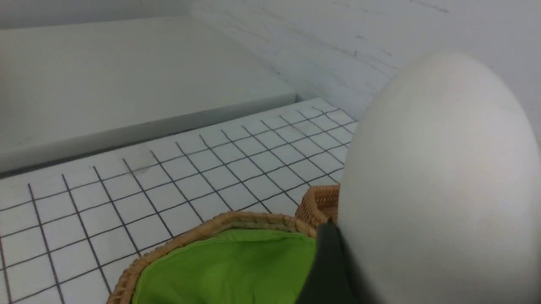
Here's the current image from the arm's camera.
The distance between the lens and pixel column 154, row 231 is 45.6 centimeters.
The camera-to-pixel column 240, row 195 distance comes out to 51.8 centimeters.
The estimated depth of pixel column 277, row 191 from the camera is 52.6 centimeters.
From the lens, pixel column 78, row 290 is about 39.3 centimeters away.
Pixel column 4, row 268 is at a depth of 39.5 centimeters.
